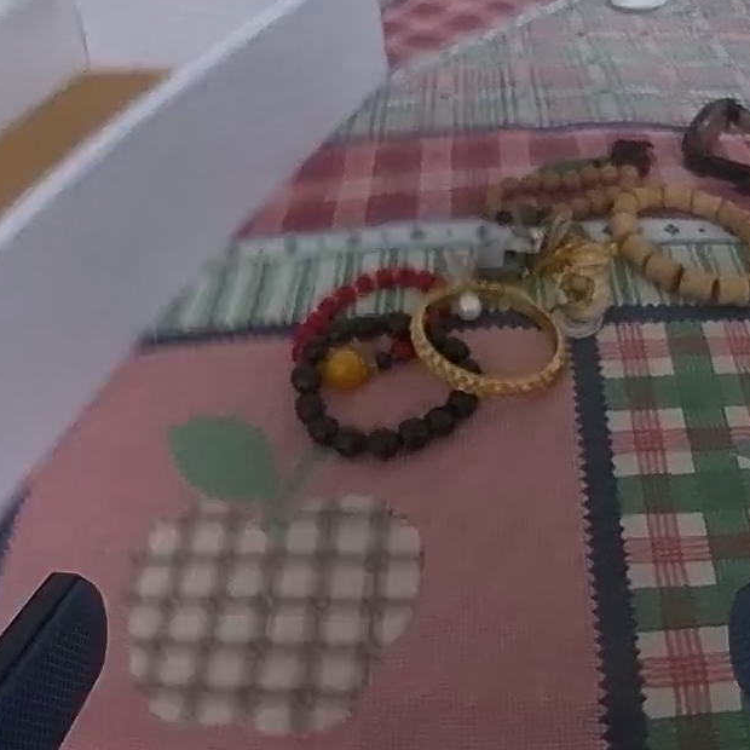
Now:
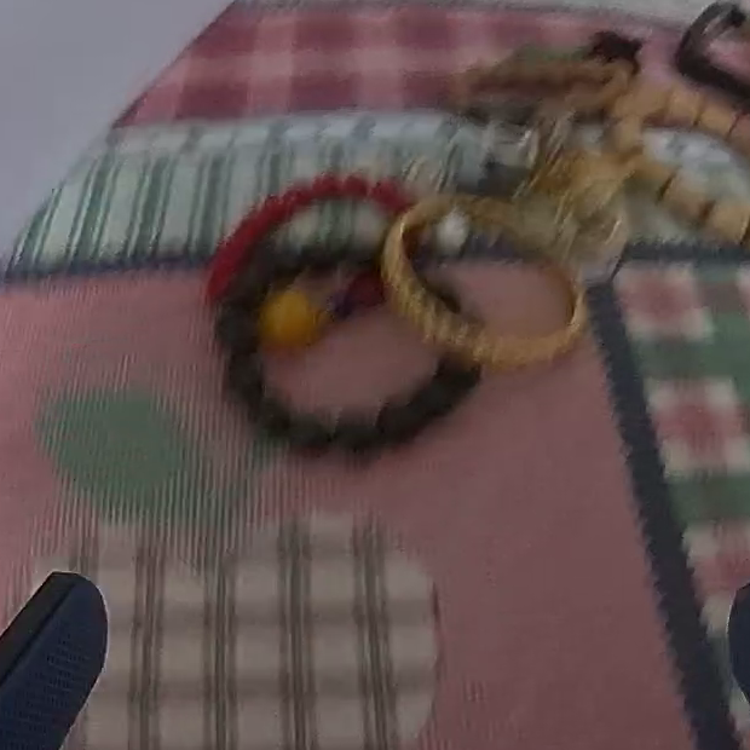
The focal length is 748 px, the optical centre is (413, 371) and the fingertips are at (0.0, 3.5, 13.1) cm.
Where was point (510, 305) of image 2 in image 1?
[504, 356]
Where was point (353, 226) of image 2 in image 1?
[402, 303]
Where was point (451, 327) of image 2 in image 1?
[450, 373]
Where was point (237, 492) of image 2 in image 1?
[297, 481]
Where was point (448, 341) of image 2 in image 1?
[450, 383]
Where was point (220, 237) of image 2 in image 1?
[306, 313]
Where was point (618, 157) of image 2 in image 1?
[609, 243]
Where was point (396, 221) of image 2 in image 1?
[424, 299]
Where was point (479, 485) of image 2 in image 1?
[466, 479]
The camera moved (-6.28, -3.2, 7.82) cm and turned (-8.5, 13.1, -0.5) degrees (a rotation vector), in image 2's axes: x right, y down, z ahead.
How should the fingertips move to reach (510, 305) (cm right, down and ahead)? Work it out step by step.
Match in image 1: (504, 356)
Lens distortion: small
With the camera's turn undone = (504, 356) rotated by (8.5, -13.1, 0.5) degrees = (333, 244)
Parallax in x = 333 − 510 = -177 px
Pixels from centre = 333 − 413 = -80 px
Depth = (focal length × move right − pixels from centre × move ahead) / parallax = (748 × (-6.28) − (-80) × 7.82) / (-177) = (-4697.44 − (-625.6)) / (-177) = -4071.84 / (-177) = 23.0 cm
Right of the camera = (x − centre x) × depth / focal length = (510 − 413) × 23.0 / 748 = 3.0 cm
Down from the camera = (y − centre y) × depth / focal length = (305 − 371) × 23.0 / 748 = -2.0 cm
From the fingertips = (right, down, depth) − fingertips = (3.0, -2.0, 23.0) − (0.0, 3.5, 13.1) = (3.0, -5.5, 9.9) cm
Between the fingers? no
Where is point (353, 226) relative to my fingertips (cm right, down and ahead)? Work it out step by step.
Match in image 1: (402, 303)
Lens distortion: small
With the camera's turn undone = (402, 303) rotated by (8.5, -13.1, 0.5) degrees = (226, 183)
Parallax in x = 226 − 353 = -127 px
Pixels from centre = 226 − 413 = -187 px
Depth = (focal length × move right − pixels from centre × move ahead) / parallax = (748 × (-6.28) − (-187) × 7.82) / (-127) = (-4697.44 − (-1462.34)) / (-127) = -3235.1 / (-127) = 25.5 cm
Right of the camera = (x − centre x) × depth / focal length = (353 − 413) × 25.5 / 748 = -2.0 cm
Down from the camera = (y − centre y) × depth / focal length = (226 − 371) × 25.5 / 748 = -4.9 cm
From the fingertips = (right, down, depth) − fingertips = (-2.0, -4.9, 25.5) − (0.0, 3.5, 13.1) = (-2.0, -8.4, 12.4) cm
Between the fingers? no
